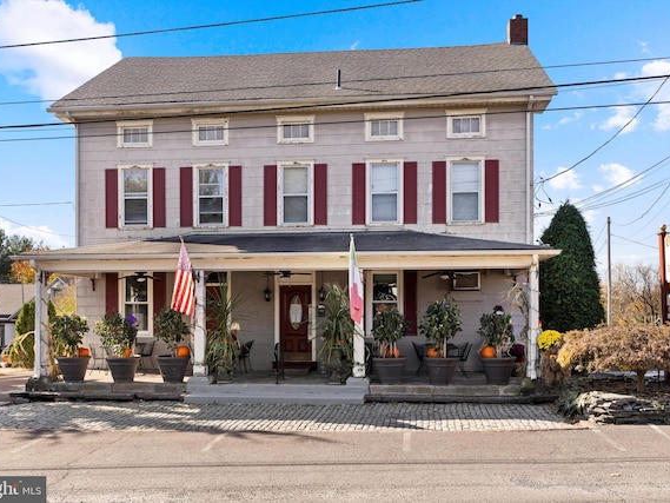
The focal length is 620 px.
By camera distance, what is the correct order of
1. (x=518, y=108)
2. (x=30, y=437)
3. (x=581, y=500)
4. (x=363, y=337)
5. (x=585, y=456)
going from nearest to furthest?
(x=581, y=500), (x=585, y=456), (x=30, y=437), (x=363, y=337), (x=518, y=108)

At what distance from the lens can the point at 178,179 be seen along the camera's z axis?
51.1 ft

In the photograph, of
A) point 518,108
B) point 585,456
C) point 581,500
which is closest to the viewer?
point 581,500

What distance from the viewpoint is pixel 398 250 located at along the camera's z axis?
39.7ft

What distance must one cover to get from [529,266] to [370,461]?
6.09 meters

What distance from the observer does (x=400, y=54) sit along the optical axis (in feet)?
58.3

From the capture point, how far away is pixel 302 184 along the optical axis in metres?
15.4

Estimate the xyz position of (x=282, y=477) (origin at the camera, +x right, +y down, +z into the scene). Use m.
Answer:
(-0.59, 2.52, 6.96)

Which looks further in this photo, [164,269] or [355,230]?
[355,230]

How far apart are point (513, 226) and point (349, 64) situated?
6.60 m

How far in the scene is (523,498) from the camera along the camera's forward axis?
6094 millimetres

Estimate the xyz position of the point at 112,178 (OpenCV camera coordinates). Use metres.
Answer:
(-5.57, -1.83, 15.70)

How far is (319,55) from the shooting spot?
59.7 feet

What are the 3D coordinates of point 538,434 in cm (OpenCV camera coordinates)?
(296, 266, 906)

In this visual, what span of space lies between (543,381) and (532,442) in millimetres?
3662

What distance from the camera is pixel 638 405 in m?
9.59

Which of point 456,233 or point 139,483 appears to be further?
point 456,233

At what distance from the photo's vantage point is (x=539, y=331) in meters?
12.7

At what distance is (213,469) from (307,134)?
9703 mm

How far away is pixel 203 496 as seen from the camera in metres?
6.31

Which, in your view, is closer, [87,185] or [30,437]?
[30,437]

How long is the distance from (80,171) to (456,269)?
9.66 metres

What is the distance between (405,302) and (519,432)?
230 inches
